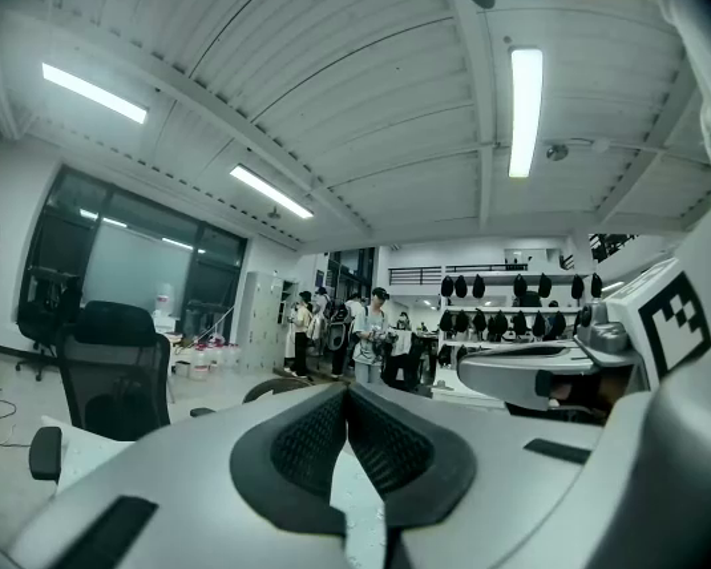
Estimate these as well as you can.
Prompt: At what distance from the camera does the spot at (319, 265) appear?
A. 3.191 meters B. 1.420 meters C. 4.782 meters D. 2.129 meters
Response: C

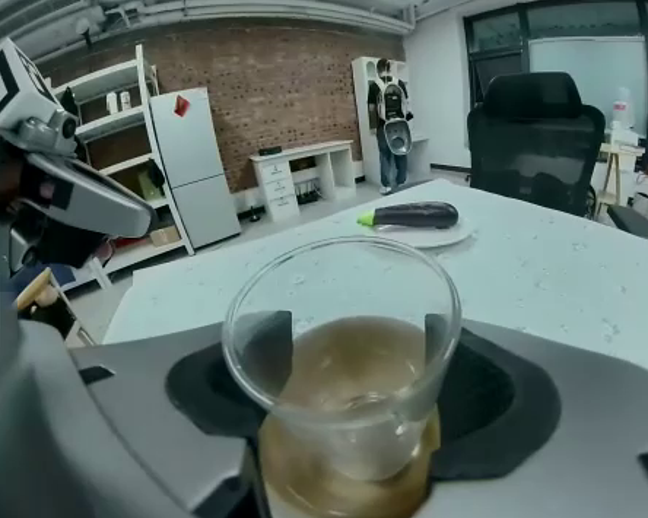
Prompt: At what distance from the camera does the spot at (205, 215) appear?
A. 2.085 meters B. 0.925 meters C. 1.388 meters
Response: A

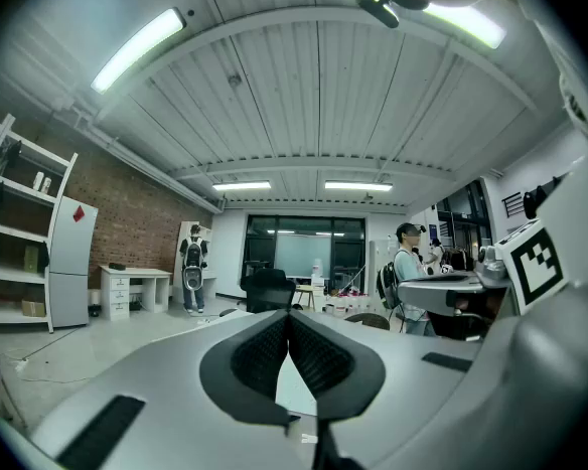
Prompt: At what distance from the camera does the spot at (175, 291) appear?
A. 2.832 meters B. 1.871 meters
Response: A

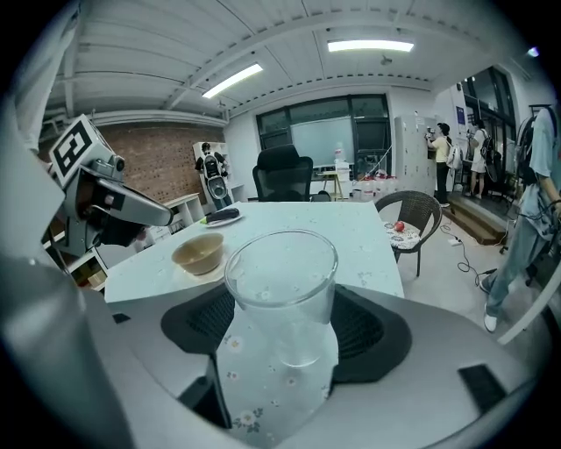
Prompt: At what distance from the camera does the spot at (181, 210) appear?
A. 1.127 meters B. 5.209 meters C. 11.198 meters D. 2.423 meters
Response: D

